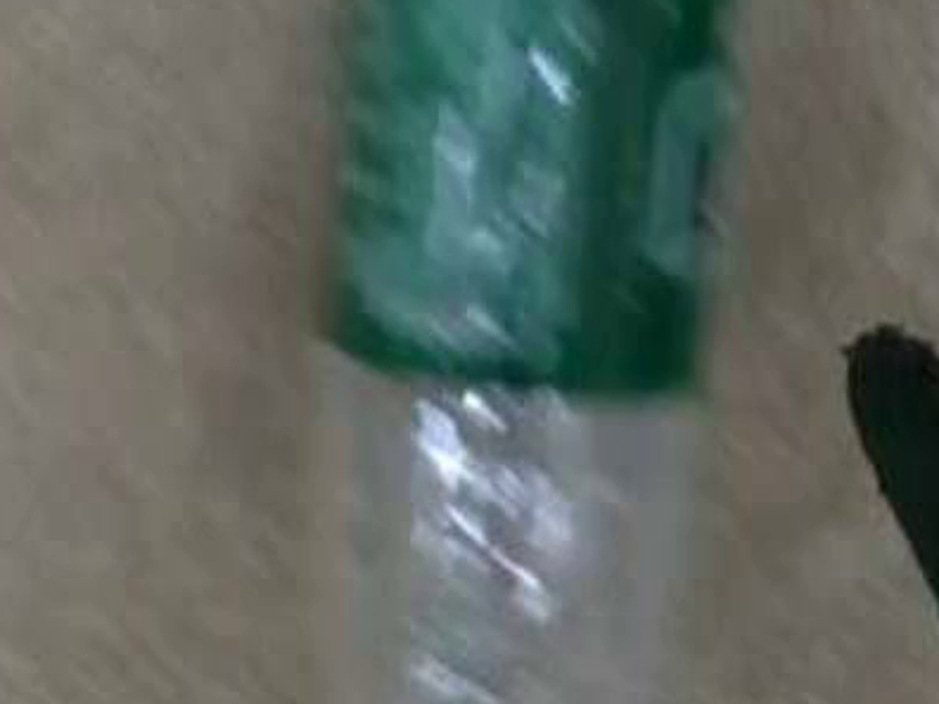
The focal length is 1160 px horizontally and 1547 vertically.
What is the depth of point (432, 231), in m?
0.15
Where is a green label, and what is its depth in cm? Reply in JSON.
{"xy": [537, 88], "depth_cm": 14.9}
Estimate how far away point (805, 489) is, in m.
0.20
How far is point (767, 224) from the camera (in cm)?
20.1
